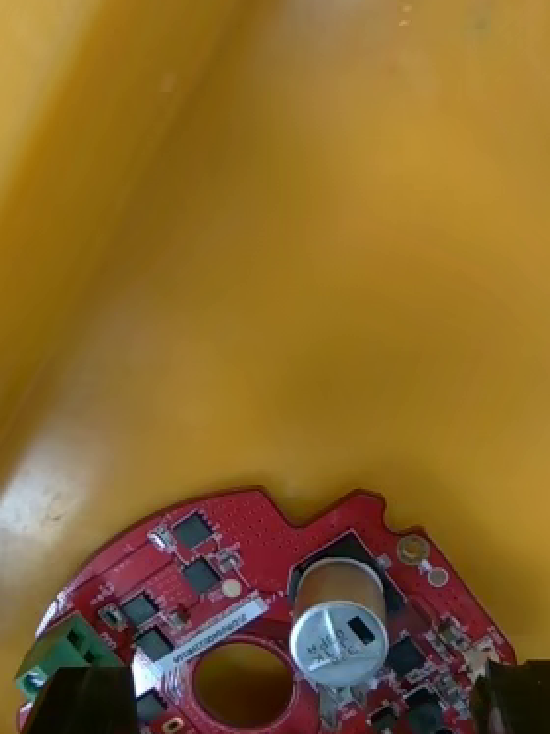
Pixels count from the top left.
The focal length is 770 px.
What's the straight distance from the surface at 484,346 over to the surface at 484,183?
2.8 cm
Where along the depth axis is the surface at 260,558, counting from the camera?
14.2 cm
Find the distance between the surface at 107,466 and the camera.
14.1 cm
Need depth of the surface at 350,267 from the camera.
12.6 cm
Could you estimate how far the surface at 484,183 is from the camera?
12.1 cm
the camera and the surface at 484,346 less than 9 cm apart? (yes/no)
no
